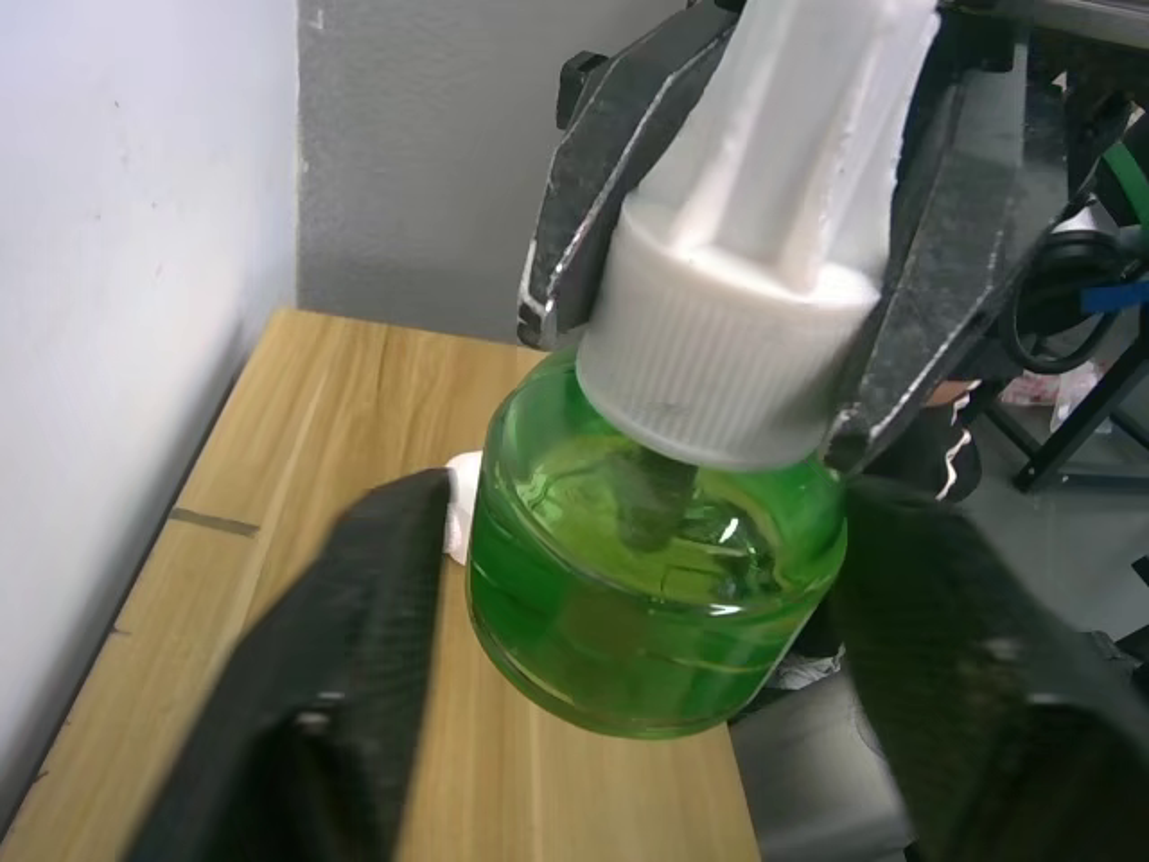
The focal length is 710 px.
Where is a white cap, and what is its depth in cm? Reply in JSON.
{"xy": [751, 241], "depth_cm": 6.1}
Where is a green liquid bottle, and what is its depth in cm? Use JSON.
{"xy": [643, 584], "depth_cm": 7.8}
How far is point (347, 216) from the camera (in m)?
0.656
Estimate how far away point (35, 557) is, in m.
0.256
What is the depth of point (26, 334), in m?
0.237
